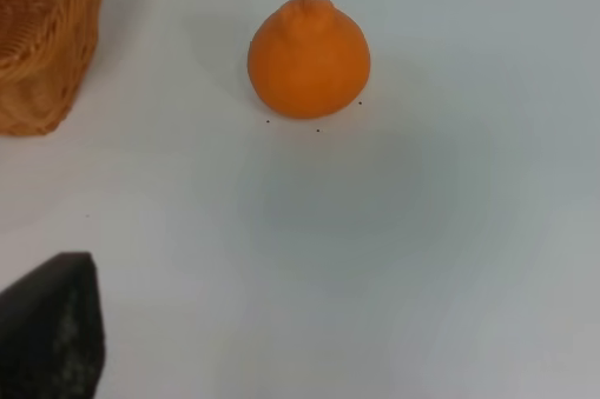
the orange at [308, 54] forward separation from the gripper tips along the gripper's axis = 34.7 centimetres
the orange at [308, 54] sideways distance from gripper = 1.8 centimetres left
